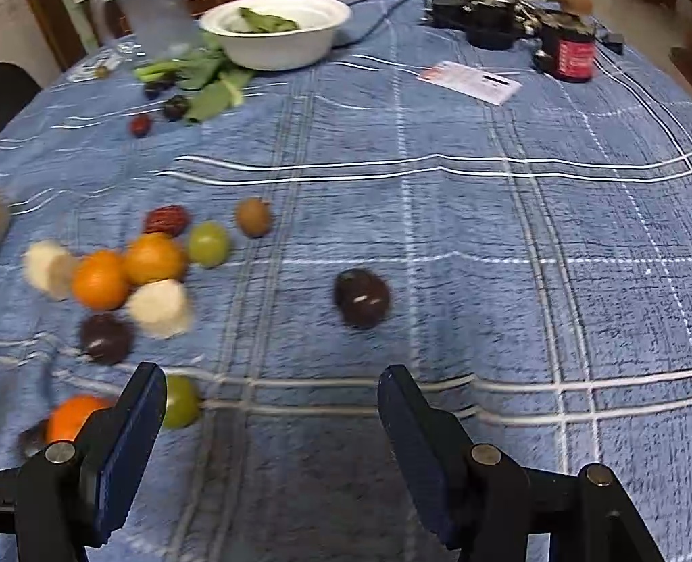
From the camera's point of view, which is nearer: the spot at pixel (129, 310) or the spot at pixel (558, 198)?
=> The spot at pixel (129, 310)
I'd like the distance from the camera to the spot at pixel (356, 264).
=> 8.4 in
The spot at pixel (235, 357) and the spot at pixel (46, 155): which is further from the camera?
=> The spot at pixel (46, 155)
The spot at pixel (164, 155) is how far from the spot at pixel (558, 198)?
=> 11.4 in
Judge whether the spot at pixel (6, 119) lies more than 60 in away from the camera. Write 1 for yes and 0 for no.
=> 0
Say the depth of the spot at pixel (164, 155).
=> 11.7 in
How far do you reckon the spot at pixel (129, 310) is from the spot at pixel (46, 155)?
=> 11.8 in
